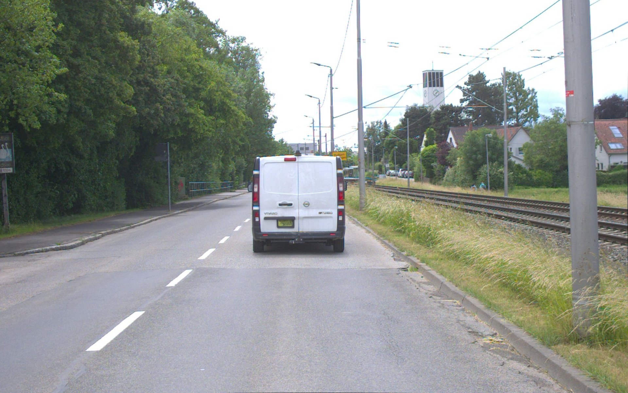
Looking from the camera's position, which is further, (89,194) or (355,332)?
(89,194)

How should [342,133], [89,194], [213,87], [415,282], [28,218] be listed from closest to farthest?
[415,282] < [28,218] < [89,194] < [213,87] < [342,133]

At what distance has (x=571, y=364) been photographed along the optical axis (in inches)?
344

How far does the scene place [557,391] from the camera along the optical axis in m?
8.25

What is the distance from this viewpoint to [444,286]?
15924 mm

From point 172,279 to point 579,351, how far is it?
366 inches

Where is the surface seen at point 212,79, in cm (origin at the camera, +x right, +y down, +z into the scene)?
(-535, -604, 6043)

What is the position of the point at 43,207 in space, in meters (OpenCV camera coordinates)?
(-9.60, 0.52, 40.13)

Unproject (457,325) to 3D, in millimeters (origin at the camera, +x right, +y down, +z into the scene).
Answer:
(1515, 1377, 11687)

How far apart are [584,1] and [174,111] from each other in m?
41.3

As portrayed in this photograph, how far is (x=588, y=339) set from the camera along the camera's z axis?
9331 millimetres

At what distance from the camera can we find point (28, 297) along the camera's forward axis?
1557cm

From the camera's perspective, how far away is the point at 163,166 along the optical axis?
64260 millimetres

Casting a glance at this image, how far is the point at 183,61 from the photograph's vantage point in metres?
51.7

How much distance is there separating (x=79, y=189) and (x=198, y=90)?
46.9ft

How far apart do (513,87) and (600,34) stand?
6584 cm

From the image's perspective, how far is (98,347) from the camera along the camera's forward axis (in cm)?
999

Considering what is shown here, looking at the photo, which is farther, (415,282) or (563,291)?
(415,282)

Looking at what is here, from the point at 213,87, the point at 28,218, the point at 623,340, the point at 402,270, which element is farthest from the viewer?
the point at 213,87

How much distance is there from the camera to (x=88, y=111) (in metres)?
36.3

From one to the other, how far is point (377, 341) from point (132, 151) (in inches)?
1797

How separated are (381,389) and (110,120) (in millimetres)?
35323

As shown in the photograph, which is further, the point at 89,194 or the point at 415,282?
the point at 89,194
